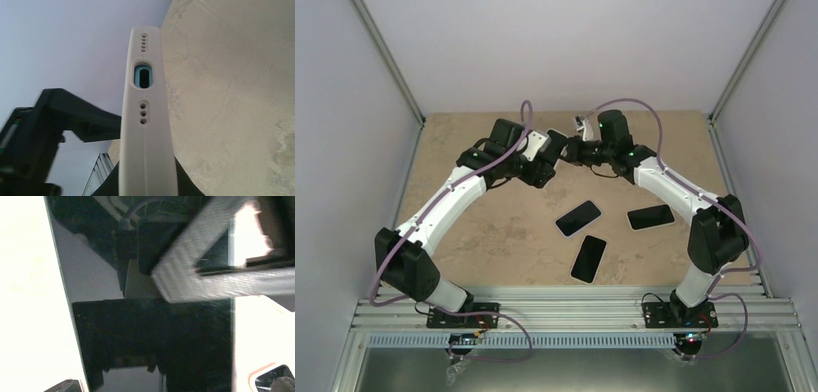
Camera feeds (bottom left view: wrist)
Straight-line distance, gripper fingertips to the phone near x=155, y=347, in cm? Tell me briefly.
Roughly 2.1cm.
